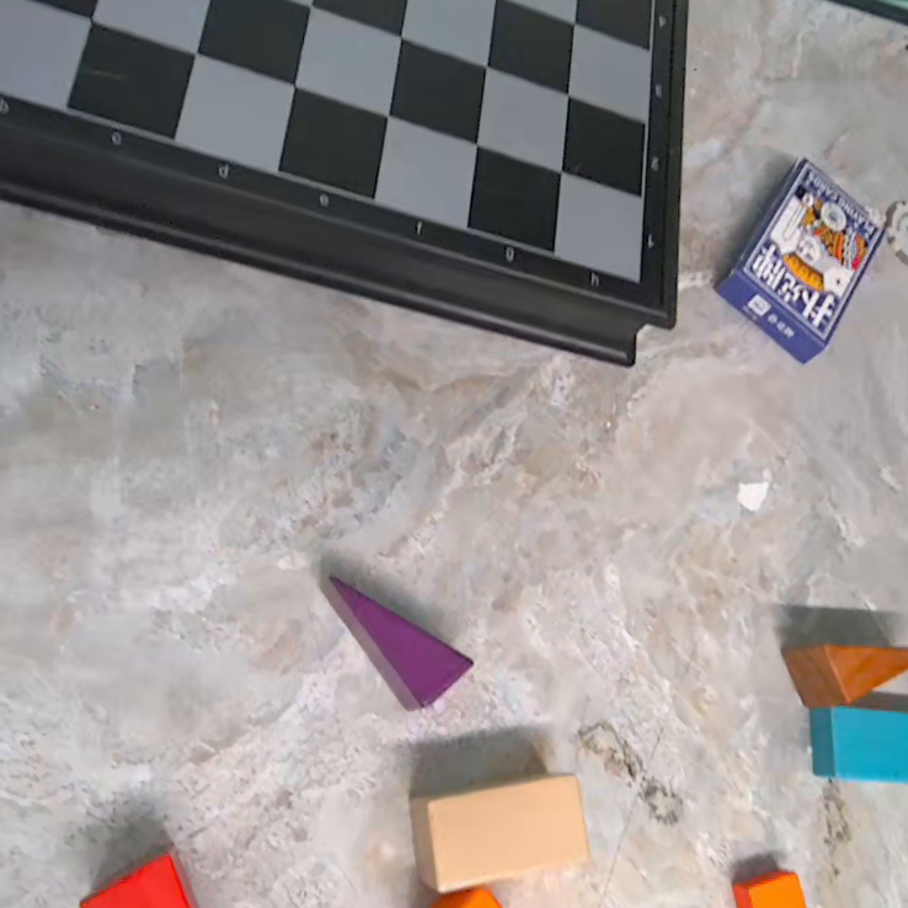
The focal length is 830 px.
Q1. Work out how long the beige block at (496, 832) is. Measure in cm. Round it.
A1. 6

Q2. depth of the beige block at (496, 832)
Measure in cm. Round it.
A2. 30

